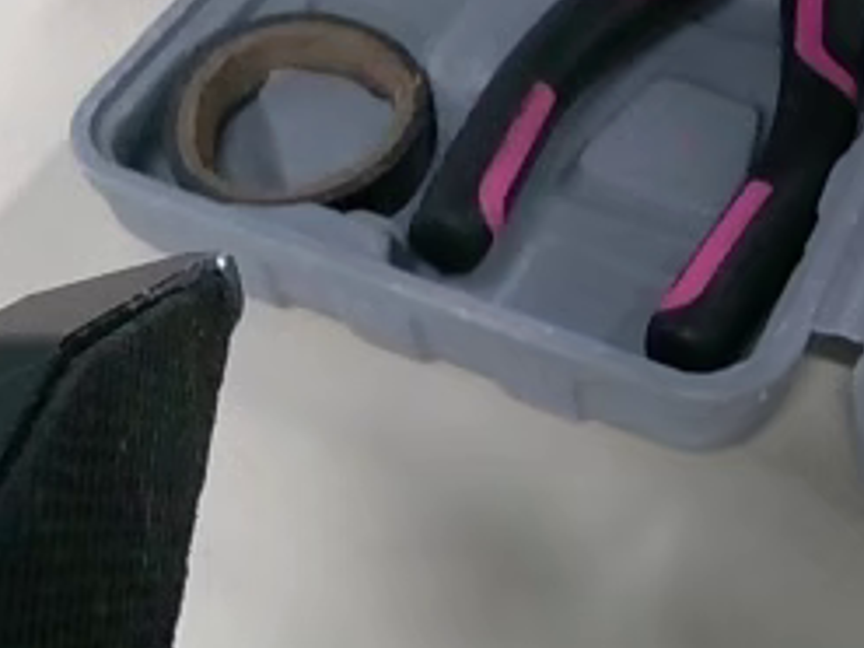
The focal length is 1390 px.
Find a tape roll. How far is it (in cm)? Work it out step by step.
Pixel: (232, 71)
Edges: (177, 105), (435, 117)
Apparent span = √((435 − 177)² + (117 − 105)²) = 258 px
True span ≈ 4.4 cm
Distance from the camera = focal length × true span ÷ apparent span = 1390 × 4.4 ÷ 258 = 23.7 cm
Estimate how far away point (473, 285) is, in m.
0.218
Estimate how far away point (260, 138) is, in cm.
23.4
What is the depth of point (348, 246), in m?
0.220
